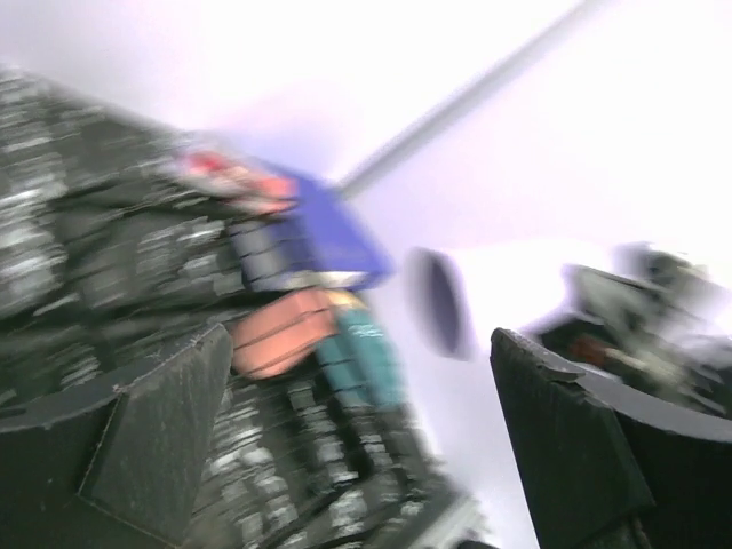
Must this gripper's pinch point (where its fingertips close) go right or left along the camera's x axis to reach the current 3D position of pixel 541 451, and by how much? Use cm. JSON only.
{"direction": "right", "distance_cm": 4.5}

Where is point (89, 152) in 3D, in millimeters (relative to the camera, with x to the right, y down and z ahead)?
(-366, -166, 582)

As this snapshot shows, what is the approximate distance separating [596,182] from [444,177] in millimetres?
303

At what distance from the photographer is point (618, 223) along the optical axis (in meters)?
0.788

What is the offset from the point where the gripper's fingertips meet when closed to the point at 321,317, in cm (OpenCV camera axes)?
(-5.7, 3.1, 42.6)

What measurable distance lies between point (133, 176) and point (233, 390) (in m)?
0.329

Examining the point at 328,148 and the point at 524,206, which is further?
the point at 328,148

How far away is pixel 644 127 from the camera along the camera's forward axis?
771mm

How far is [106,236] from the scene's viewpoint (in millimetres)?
540

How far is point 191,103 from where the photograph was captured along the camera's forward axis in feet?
2.278

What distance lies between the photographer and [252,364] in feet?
1.899

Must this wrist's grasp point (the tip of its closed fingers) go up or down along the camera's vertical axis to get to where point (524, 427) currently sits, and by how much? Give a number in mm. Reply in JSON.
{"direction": "down", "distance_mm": 21}

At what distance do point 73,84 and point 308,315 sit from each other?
17.52 inches

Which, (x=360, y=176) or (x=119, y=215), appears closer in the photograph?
(x=119, y=215)

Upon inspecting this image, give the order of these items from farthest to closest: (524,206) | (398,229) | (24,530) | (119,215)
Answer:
(398,229)
(524,206)
(119,215)
(24,530)

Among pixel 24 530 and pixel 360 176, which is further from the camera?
pixel 360 176

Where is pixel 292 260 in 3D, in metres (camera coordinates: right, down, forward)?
(-0.117, -0.029, 0.693)

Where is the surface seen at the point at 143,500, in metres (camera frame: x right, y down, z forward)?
(-0.046, 0.046, 0.091)

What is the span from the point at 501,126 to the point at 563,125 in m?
0.120

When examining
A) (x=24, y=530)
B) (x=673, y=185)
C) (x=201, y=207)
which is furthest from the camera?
(x=673, y=185)

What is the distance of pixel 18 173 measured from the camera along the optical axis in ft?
1.615

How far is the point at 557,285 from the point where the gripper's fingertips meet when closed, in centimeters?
23.1

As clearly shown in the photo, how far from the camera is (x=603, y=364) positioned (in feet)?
1.141

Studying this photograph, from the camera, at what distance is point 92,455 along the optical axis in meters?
0.073

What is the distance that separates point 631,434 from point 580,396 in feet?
0.056

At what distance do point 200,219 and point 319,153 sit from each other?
0.349 metres

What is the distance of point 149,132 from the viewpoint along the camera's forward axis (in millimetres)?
686
